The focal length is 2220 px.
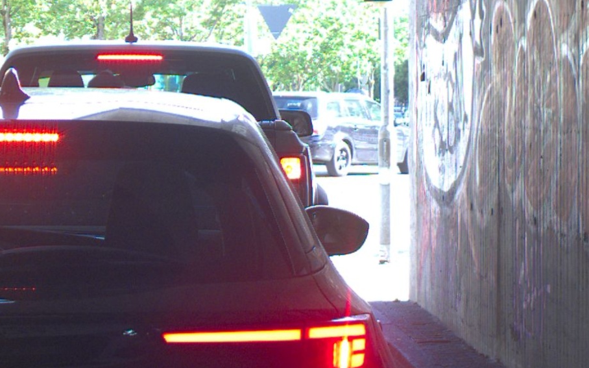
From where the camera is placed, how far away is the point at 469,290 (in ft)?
45.2

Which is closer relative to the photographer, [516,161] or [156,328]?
[156,328]

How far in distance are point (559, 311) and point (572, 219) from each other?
64 cm

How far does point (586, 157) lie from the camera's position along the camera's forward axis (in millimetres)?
10060

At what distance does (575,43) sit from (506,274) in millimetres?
2285

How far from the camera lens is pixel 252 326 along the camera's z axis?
175 inches

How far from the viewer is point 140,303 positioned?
438 centimetres

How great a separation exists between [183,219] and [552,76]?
6.48 meters

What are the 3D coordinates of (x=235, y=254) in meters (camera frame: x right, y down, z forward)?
(-0.12, 0.14, 4.61)

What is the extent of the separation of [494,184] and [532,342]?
1.46 metres

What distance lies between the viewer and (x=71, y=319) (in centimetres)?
433

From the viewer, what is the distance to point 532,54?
37.6 feet

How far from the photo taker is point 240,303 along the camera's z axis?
4.46m

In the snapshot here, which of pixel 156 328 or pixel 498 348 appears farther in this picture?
pixel 498 348

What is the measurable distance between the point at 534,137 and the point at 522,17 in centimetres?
68

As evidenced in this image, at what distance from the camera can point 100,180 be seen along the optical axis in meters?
4.73

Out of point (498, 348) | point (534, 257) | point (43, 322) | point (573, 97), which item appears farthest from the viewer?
point (498, 348)

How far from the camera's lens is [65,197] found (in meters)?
4.69

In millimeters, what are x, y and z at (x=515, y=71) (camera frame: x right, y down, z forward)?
(1191, -600, 12029)

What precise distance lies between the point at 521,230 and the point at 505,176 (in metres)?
0.49

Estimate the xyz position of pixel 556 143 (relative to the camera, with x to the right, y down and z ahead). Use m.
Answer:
(1.26, -0.19, 10.72)

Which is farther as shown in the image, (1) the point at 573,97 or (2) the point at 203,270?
(1) the point at 573,97

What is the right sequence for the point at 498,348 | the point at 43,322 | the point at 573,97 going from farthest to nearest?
the point at 498,348 → the point at 573,97 → the point at 43,322
